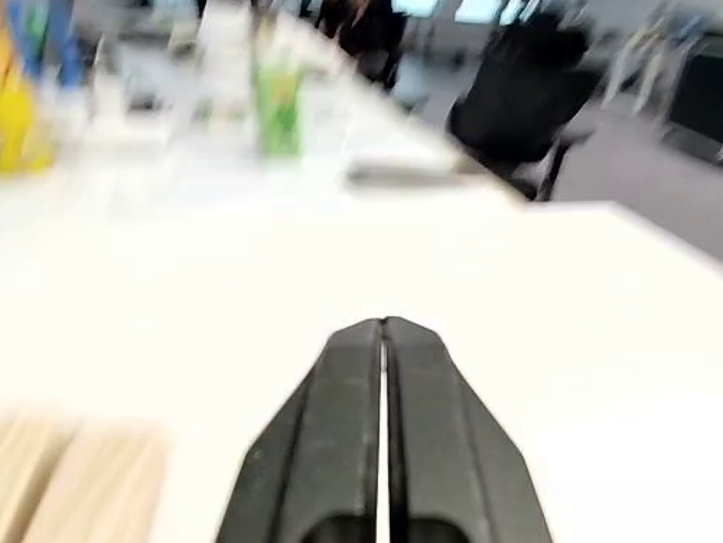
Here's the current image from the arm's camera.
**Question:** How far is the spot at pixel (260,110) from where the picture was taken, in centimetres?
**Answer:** 57.3 centimetres

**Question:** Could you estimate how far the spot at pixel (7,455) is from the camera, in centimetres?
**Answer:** 20.3 centimetres

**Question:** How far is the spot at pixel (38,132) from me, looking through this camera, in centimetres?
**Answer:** 50.9 centimetres

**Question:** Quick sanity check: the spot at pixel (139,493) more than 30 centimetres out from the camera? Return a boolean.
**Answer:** false

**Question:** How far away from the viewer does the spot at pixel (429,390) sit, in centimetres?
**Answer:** 6.7 centimetres

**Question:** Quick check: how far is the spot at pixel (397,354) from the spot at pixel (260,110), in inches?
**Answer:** 22.0 inches

